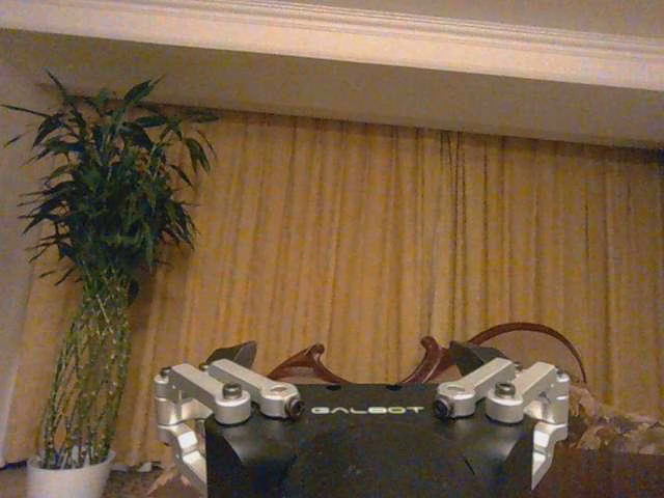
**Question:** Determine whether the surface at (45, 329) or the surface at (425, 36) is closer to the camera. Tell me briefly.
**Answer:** Going with the surface at (425, 36).

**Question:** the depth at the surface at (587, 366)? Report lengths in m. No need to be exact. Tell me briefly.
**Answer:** Roughly 2.6 m from the viewpoint.

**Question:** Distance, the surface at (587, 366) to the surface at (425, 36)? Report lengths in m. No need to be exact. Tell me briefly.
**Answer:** Just about 2.2 m.

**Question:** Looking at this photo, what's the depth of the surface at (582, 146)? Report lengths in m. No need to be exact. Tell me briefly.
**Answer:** Roughly 2.9 m from the viewpoint.

